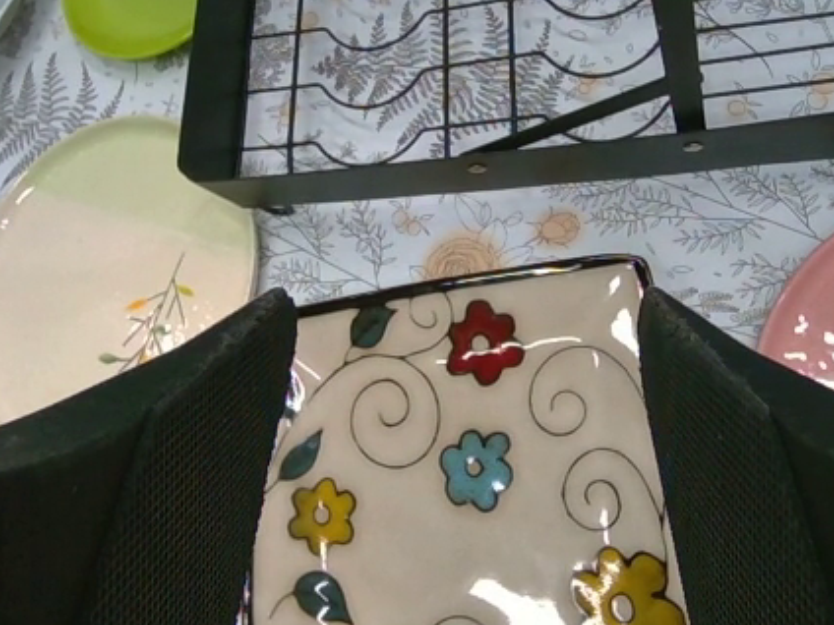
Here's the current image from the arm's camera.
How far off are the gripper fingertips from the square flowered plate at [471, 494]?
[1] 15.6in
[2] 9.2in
2
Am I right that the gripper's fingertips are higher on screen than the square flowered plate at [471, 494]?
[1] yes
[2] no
1
